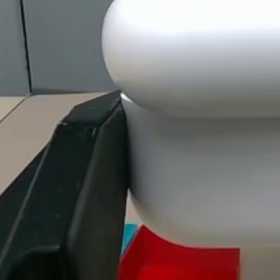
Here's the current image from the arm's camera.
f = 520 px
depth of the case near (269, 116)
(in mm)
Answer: 81 mm.
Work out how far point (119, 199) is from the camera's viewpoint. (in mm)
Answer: 89 mm.
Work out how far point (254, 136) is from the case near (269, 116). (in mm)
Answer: 6 mm.
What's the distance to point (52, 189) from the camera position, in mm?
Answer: 71 mm.
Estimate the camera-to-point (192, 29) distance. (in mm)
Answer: 74 mm.
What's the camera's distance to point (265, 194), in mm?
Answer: 90 mm.
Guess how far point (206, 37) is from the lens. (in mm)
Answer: 74 mm.
